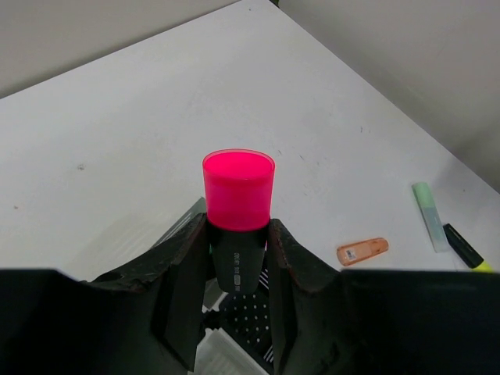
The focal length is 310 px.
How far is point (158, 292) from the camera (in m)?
0.072
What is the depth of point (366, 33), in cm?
62.7
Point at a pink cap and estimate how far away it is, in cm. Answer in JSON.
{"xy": [238, 176], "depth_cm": 11.4}
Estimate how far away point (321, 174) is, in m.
0.485
